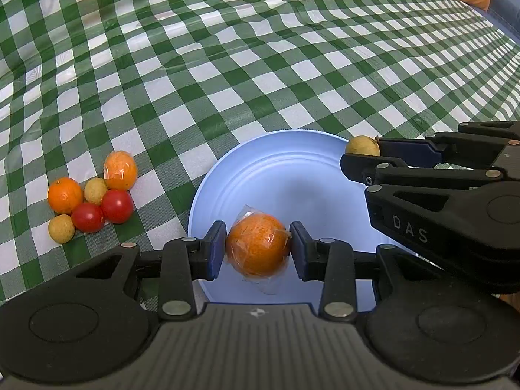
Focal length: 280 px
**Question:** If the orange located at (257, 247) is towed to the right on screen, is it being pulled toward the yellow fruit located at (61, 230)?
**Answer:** No

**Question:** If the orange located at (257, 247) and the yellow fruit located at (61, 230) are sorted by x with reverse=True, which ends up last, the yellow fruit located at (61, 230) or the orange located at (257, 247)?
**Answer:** The yellow fruit

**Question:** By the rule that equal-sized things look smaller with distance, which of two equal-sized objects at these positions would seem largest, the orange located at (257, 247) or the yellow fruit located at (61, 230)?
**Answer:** The orange

